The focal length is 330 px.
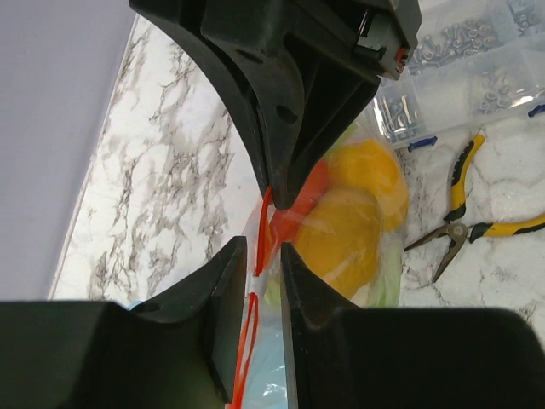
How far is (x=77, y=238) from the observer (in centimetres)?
51.2

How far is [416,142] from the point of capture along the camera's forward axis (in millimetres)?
343

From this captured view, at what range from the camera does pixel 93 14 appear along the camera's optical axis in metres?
0.472

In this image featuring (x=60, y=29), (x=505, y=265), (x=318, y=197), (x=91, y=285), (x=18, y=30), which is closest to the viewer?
(x=318, y=197)

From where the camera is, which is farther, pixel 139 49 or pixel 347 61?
pixel 139 49

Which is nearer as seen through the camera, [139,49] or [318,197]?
[318,197]

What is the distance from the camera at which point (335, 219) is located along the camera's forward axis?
0.236 meters

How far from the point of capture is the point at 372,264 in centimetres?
23.7

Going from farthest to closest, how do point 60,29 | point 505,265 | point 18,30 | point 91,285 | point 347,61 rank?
point 91,285 > point 60,29 > point 18,30 > point 505,265 > point 347,61

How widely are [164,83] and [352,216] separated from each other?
0.390 meters

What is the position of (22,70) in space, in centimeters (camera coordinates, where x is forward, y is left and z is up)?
(41.0, 31.4, 17.2)

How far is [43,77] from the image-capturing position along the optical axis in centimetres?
43.4

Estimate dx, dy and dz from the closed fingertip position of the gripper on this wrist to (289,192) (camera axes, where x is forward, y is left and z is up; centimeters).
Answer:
(2.3, -1.4, 2.7)

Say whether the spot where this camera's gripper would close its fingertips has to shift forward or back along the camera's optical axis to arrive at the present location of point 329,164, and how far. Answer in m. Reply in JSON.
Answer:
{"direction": "forward", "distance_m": 0.125}

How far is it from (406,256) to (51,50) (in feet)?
1.697

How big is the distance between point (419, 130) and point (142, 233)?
38.5cm

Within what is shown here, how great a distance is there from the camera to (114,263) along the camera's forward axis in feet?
1.593

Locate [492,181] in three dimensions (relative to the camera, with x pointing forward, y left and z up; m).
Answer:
(0.354, -0.233, 0.029)

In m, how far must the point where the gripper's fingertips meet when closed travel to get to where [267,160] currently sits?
0.041

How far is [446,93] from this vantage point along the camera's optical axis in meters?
0.370

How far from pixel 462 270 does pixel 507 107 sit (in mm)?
179

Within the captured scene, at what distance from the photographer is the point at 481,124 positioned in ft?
1.182

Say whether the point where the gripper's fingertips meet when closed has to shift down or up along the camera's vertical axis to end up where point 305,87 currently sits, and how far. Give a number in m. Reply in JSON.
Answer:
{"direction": "up", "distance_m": 0.059}

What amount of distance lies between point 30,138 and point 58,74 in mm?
95

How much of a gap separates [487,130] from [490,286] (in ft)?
0.548

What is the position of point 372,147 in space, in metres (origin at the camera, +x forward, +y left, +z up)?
(0.272, -0.080, 0.050)

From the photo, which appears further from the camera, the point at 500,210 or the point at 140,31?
the point at 140,31
